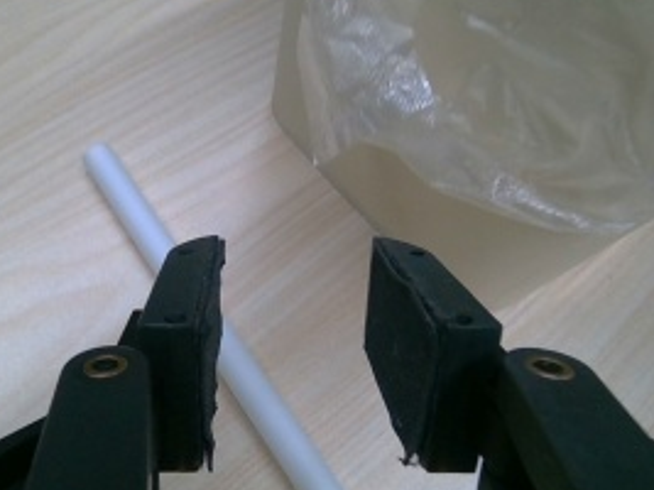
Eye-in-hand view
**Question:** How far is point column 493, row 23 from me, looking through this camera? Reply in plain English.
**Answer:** Point column 493, row 23 has a depth from the camera of 0.117 meters.

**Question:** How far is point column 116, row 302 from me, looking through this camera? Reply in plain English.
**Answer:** Point column 116, row 302 has a depth from the camera of 0.181 meters.

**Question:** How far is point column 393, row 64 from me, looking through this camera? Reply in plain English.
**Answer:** Point column 393, row 64 has a depth from the camera of 0.128 meters.

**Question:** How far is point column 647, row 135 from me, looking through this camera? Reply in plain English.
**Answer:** Point column 647, row 135 has a depth from the camera of 0.121 meters.

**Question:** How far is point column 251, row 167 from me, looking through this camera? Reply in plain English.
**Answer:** Point column 251, row 167 has a depth from the camera of 0.222 meters.

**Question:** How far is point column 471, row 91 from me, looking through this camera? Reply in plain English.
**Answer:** Point column 471, row 91 has a depth from the camera of 0.126 meters.

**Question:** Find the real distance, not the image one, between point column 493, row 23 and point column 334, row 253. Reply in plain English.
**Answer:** The actual distance between point column 493, row 23 and point column 334, row 253 is close to 0.111 meters.

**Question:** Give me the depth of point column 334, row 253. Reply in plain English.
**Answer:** The picture puts point column 334, row 253 at a depth of 0.212 meters.

